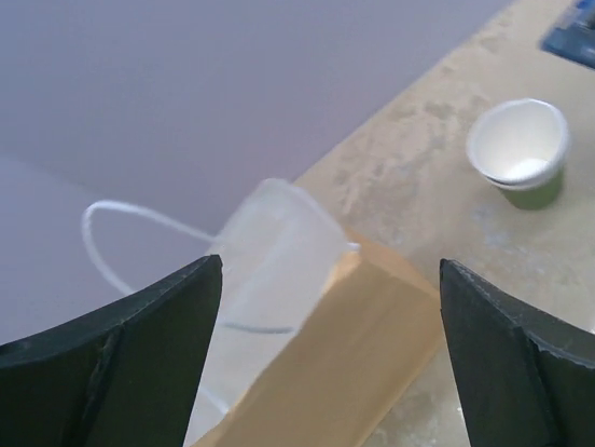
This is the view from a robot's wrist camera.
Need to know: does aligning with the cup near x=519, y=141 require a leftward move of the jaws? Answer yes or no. No
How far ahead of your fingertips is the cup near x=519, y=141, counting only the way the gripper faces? Approximately 267 millimeters
